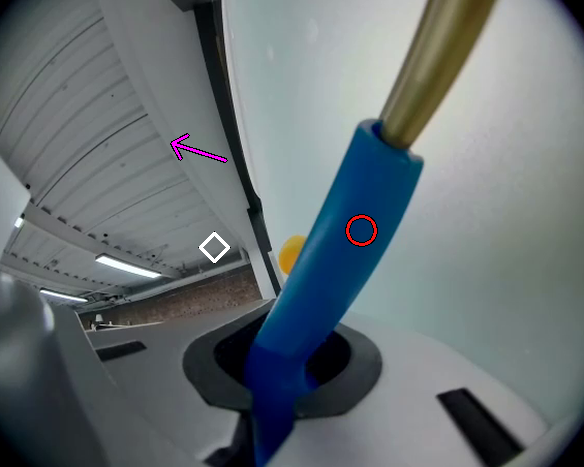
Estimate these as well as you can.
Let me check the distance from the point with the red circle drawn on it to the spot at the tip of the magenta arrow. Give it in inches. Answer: 43.7 inches
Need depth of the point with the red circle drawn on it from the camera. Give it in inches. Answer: 1.7 inches
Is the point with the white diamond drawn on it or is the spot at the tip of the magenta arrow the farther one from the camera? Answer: the point with the white diamond drawn on it
